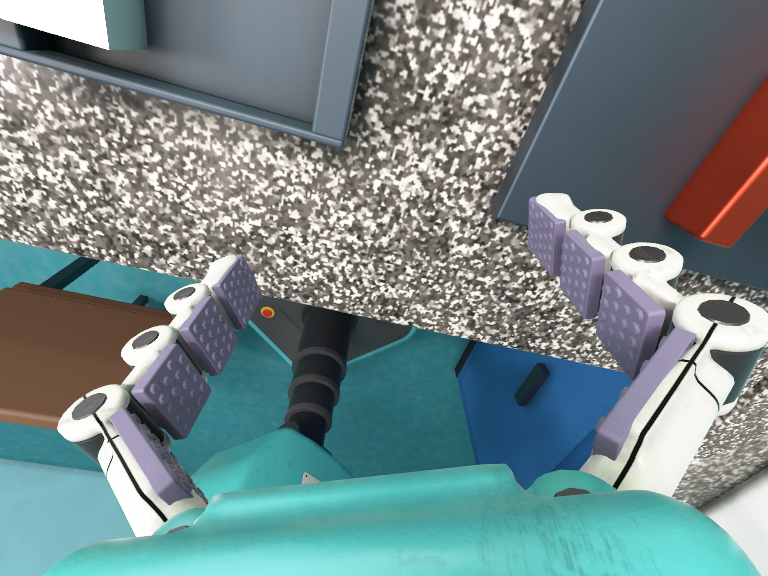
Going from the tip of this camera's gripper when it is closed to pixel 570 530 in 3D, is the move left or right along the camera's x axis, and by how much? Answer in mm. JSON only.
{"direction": "right", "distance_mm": 19}

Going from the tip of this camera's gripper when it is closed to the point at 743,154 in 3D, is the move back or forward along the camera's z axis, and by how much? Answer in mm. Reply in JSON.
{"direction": "forward", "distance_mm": 103}

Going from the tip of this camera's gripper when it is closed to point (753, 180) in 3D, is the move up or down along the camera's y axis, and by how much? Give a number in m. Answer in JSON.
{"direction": "up", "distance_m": 0.058}

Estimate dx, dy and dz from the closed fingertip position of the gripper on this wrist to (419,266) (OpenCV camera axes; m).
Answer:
(0.037, -0.006, 0.220)

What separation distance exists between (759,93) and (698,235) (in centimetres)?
10.2

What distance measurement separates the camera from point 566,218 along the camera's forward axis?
4.57 inches

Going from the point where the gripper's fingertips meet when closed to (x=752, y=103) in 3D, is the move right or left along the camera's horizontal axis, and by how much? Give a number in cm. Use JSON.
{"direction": "right", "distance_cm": 26.2}

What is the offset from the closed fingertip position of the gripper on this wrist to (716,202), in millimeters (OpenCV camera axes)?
(245, -47, 114)

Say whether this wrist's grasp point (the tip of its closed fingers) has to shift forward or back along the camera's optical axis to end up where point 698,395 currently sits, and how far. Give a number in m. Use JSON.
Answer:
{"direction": "back", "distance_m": 0.084}

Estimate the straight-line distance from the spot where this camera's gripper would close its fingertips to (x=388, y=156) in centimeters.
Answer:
18.7

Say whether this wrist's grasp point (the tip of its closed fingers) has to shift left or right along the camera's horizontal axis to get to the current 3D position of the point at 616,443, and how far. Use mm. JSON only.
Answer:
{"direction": "right", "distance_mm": 37}

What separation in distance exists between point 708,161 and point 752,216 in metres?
0.05

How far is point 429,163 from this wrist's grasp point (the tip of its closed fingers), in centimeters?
19.1

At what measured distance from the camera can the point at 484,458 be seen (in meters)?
1.28

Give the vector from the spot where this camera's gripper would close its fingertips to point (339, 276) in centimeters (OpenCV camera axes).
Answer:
(-4.7, 0.4, 22.8)

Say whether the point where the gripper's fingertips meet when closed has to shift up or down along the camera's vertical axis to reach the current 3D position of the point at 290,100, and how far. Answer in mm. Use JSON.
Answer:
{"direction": "up", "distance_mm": 128}

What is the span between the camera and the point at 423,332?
5.310 feet

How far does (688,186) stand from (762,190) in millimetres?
46

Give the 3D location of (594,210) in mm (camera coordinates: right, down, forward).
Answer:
(68, -25, 115)

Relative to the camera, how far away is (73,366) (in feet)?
2.56
